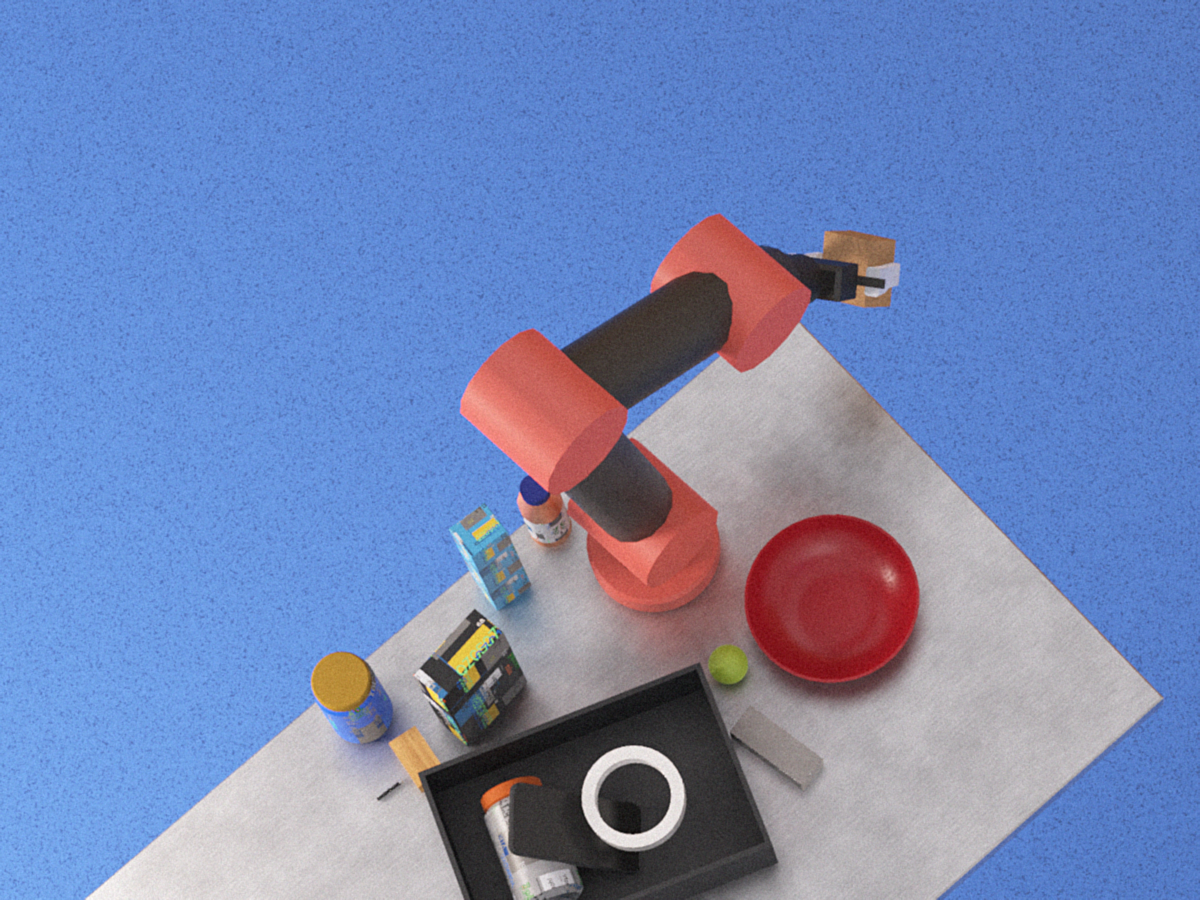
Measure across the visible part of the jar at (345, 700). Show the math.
Actual size ≈ 6.3 cm
Opposite edges: (325, 714), (378, 679)
Size in pixels = √((378 − 325)² + (714 − 679)²) = 64 px
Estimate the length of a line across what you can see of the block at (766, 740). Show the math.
Actual size ≈ 9.4 cm
Opposite edges: (739, 720), (814, 776)
Size in pixels = √((814 − 739)² + (776 − 720)²) = 94 px
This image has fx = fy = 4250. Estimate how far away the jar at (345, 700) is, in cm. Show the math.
Distance = focal length × actual size / size in pixels = 4250 × 6.3 / 64 = 418.4 cm
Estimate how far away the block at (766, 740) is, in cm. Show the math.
Distance = focal length × actual size / size in pixels = 4250 × 9.4 / 94 = 425.0 cm
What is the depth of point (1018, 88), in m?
5.265
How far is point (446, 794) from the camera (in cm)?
426.4
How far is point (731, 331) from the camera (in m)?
3.913
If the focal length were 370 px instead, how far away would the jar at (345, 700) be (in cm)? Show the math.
Distance = focal length × actual size / size in pixels = 370 × 6.3 / 64 = 36.4 cm
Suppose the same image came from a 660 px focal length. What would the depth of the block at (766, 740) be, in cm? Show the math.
Distance = focal length × actual size / size in pixels = 660 × 9.4 / 94 = 66.0 cm
